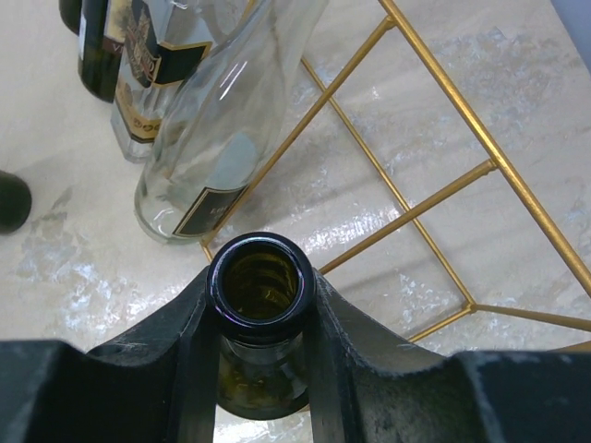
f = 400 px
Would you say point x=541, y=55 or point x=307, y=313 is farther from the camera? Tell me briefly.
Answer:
My answer is point x=541, y=55.
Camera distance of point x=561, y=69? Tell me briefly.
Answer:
Point x=561, y=69 sits about 38.9 cm away.
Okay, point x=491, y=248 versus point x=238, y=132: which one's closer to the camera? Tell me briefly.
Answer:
The closer one is point x=238, y=132.
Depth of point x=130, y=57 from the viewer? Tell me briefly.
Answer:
31.5 cm from the camera.
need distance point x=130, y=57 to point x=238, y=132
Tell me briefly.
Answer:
Just about 13.4 cm.
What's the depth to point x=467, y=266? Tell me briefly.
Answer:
37.1 cm, roughly.
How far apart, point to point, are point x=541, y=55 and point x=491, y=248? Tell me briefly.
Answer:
I get 19.0 cm.
